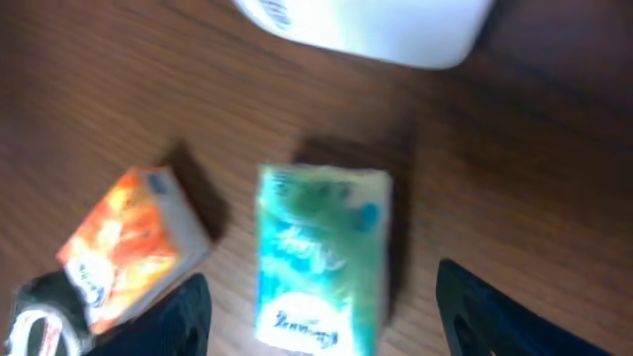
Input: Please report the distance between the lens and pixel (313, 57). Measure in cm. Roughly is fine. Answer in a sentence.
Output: The range from the camera to pixel (313, 57) is 15 cm.
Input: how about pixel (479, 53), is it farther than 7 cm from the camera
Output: Yes
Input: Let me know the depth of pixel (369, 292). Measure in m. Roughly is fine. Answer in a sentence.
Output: From where the picture was taken, pixel (369, 292) is about 0.11 m away.
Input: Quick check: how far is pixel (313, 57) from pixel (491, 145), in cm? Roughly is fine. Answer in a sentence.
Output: Measured in 3D, the distance from pixel (313, 57) to pixel (491, 145) is 8 cm.
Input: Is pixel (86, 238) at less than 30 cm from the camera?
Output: Yes
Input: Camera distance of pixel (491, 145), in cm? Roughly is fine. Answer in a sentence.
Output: Seen from the camera, pixel (491, 145) lies at a depth of 13 cm.
